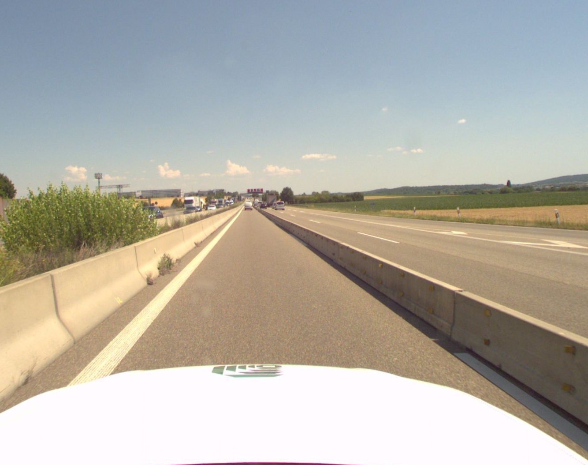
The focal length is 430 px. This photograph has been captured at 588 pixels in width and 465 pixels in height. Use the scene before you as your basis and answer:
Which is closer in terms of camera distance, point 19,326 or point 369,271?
point 19,326

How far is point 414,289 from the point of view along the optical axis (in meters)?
6.23

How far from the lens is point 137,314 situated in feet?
19.2

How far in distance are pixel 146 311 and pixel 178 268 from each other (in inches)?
171

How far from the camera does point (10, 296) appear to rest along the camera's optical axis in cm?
369

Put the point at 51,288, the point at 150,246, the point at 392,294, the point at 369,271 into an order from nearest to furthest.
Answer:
1. the point at 51,288
2. the point at 392,294
3. the point at 369,271
4. the point at 150,246

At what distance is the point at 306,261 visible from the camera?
11695mm

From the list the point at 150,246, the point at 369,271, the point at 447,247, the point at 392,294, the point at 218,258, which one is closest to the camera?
the point at 392,294

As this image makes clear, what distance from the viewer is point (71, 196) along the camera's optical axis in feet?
30.0

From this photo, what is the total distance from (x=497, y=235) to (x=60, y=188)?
60.4 feet

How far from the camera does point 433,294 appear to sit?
565cm

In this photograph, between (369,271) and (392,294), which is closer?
(392,294)

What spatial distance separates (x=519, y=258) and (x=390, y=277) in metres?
6.76

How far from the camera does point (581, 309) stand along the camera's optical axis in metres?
6.67

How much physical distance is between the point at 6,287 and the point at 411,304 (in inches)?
196

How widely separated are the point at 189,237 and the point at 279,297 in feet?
28.6

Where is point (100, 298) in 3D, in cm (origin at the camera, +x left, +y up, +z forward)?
(276, -91, 579)

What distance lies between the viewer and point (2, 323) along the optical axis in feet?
11.5

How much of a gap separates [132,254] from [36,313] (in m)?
3.72

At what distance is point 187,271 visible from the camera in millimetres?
9939

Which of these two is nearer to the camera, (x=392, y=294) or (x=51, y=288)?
(x=51, y=288)

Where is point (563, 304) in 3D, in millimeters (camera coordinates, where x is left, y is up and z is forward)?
(-3885, -1010, 6965)

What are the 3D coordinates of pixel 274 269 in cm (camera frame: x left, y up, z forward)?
(53, -84, 1007)
